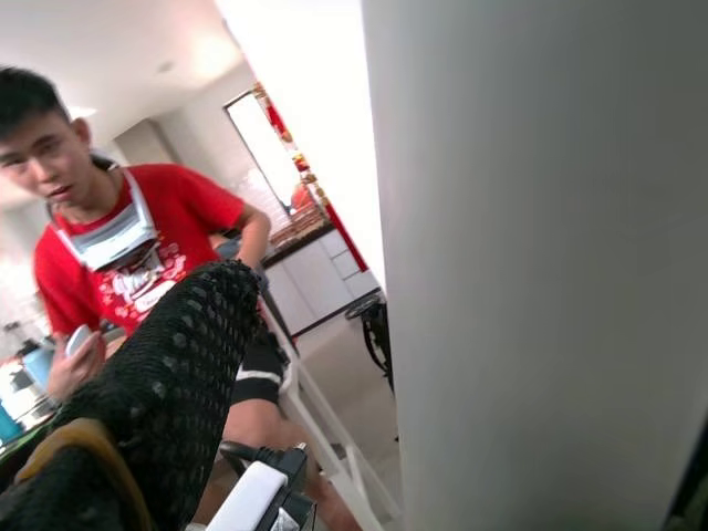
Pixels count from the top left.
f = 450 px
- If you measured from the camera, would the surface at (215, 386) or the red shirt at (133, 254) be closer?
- The surface at (215, 386).
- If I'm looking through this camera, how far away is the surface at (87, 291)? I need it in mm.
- 995 mm.
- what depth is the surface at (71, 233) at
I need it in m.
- 0.954 m.
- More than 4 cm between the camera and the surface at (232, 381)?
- Yes.
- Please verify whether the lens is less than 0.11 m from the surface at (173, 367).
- Yes.
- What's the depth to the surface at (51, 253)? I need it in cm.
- 97.2 cm.
